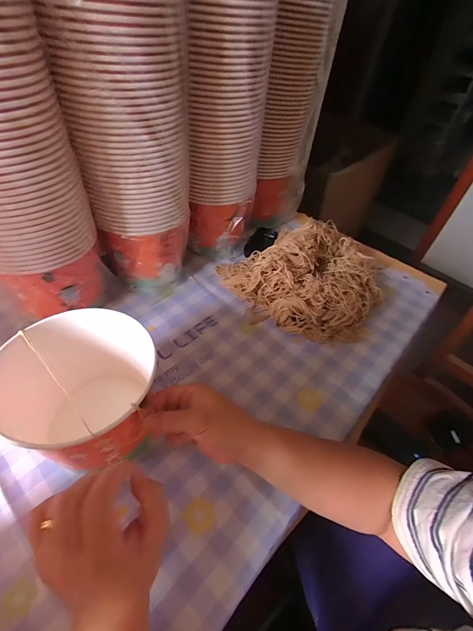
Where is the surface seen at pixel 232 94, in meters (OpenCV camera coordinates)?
(-0.006, -0.324, 0.447)

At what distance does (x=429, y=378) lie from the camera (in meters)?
0.89

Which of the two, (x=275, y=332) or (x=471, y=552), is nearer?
(x=471, y=552)

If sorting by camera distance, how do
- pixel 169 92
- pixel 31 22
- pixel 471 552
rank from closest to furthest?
1. pixel 471 552
2. pixel 31 22
3. pixel 169 92

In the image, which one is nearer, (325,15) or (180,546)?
(180,546)

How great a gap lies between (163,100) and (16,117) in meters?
0.16

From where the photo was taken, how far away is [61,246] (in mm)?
398

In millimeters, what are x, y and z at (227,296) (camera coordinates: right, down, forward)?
(-16, -38, 590)

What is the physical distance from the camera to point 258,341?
52.1 cm

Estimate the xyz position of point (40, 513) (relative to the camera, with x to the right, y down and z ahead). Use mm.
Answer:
(-143, 144, 222)

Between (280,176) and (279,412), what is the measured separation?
0.52 m

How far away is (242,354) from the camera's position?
19.52 inches

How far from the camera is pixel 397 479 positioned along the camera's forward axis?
1.105ft

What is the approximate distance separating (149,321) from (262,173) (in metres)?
0.42

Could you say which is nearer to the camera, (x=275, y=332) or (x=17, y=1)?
(x=17, y=1)

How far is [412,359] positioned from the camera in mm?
905

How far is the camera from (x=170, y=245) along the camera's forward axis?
1.731 ft

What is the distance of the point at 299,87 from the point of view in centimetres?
57.3

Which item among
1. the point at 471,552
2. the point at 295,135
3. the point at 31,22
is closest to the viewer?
the point at 471,552

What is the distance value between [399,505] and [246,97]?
56.1cm

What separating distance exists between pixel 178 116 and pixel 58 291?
298 millimetres

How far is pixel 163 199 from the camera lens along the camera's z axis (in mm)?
451

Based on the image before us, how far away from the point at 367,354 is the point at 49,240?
512mm
